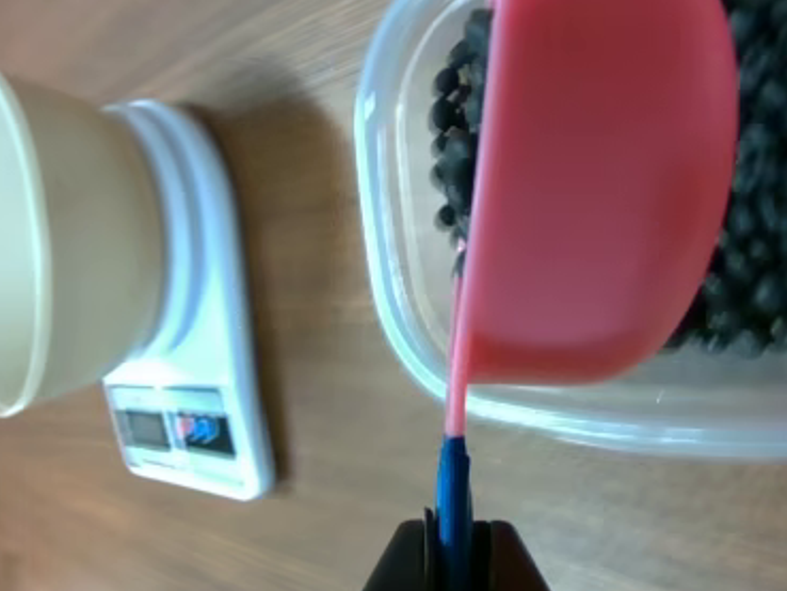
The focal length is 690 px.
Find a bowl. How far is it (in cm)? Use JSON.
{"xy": [43, 203], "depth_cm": 27.6}
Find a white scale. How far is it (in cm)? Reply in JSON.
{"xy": [180, 389], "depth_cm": 38.2}
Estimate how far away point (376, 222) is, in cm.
19.1
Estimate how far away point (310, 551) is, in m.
0.355
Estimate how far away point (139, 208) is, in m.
0.320
